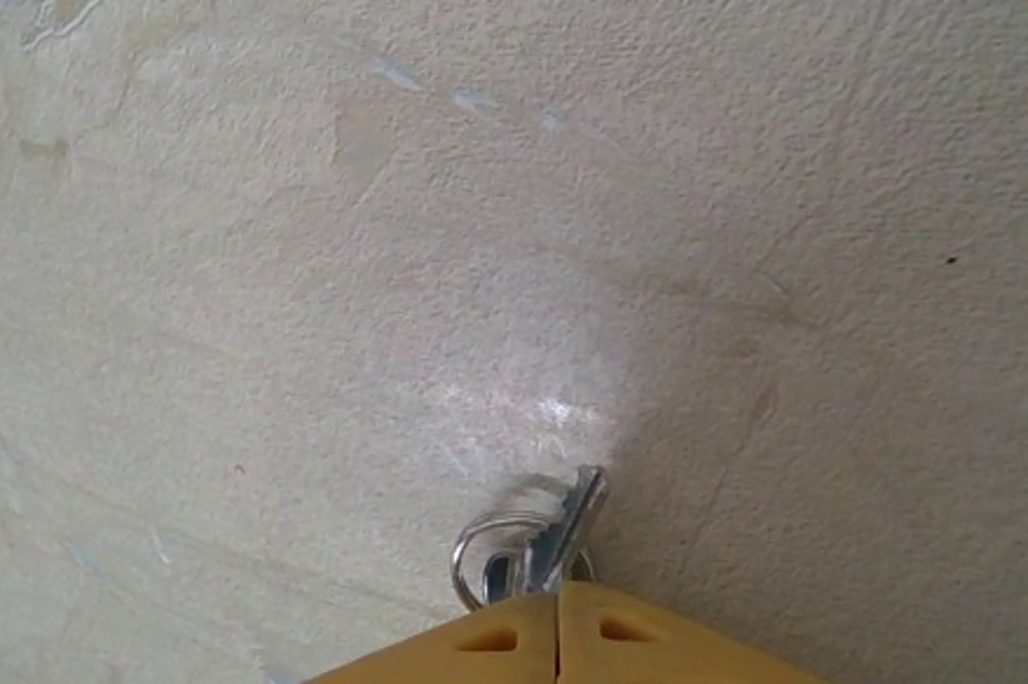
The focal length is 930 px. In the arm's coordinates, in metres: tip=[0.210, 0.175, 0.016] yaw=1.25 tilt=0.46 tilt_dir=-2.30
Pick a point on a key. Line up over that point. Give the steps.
Key: at (570, 521)
Spot straight below the gripper: (587, 599)
Gap right in the picture ≈ -0.001 m
Gap up in the picture ≈ 0.010 m
Picture right, in the arm's axes = (cos(yaw), sin(yaw)) = (cos(1.25), sin(1.25)) = (0.315, 0.949)
Picture up, in the arm's axes = (-sin(yaw), cos(yaw)) = (-0.949, 0.315)
Move = gap right × picture right + gap up × picture up = -0.001 × (0.315, 0.949) + 0.010 × (-0.949, 0.315) = (-0.010, 0.002) m
Target = tip + move = (0.210, 0.175) + (-0.010, 0.002) = (0.200, 0.177) m
Distance to move = √((-0.010)² + 0.002²) = 0.010 m
Lined up already (within 0.02 m)? 0.010 < 0.02, so yes
